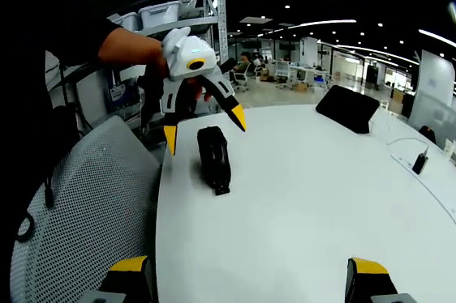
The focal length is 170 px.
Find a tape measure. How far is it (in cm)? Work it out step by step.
Pixel: (212, 158)
Edge pixels: (201, 162), (228, 158)
Size in the image = sqrt((228 - 201)^2 + (162 - 158)^2) = 27 px
Actual size ≈ 4.6 cm
Distance from the camera = focal length * actual size / size in the image = 170 * 4.6 / 27 = 29.0 cm
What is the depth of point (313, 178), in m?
0.295
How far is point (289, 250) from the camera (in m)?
0.193
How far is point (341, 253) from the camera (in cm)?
18.2
